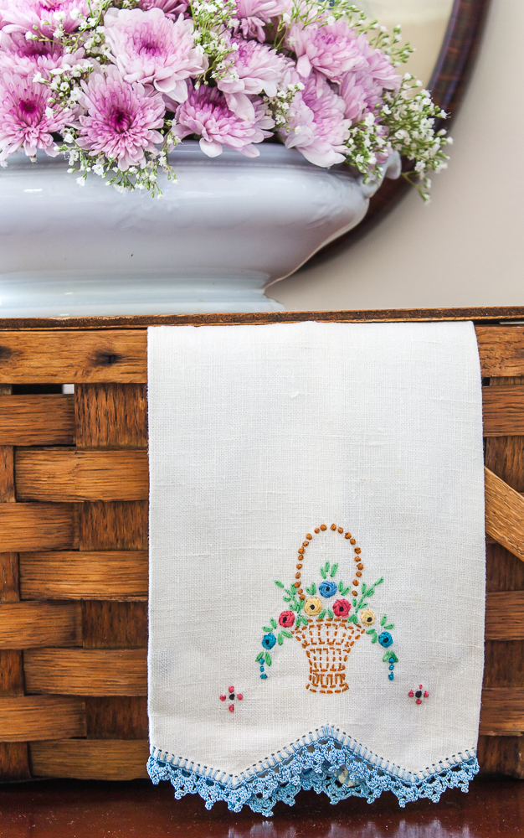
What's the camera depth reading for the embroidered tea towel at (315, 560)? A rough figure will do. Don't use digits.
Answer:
Forty-three centimetres
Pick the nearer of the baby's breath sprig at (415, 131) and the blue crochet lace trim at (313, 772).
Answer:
The blue crochet lace trim
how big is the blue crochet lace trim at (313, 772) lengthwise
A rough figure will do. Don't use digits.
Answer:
Sixteen centimetres
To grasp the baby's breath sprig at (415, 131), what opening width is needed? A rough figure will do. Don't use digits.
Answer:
Four centimetres
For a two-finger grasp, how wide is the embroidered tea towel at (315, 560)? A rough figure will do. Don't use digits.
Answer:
Sixteen centimetres
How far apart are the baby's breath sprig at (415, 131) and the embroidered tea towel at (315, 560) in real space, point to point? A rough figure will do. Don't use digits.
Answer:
Thirty-one centimetres
